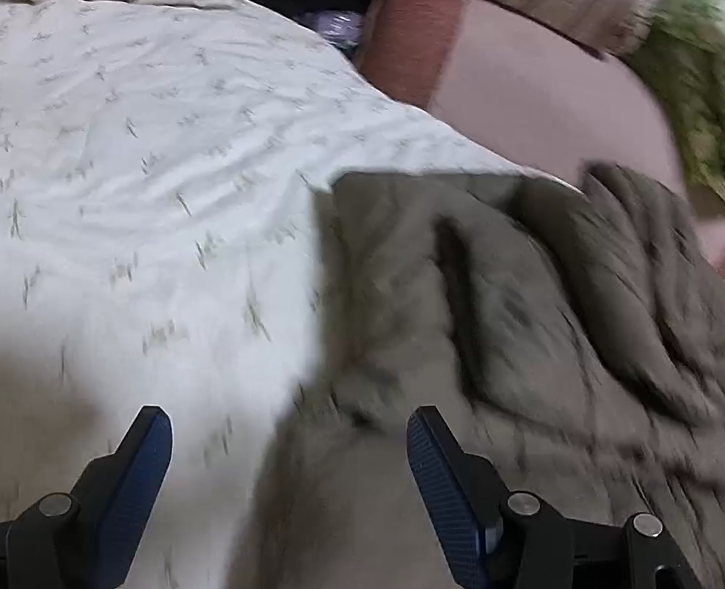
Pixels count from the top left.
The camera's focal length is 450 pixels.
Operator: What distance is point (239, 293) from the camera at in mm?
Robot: about 239mm
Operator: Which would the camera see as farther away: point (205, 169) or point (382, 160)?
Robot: point (382, 160)
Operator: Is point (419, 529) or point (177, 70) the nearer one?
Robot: point (419, 529)
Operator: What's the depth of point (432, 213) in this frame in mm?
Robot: about 264mm
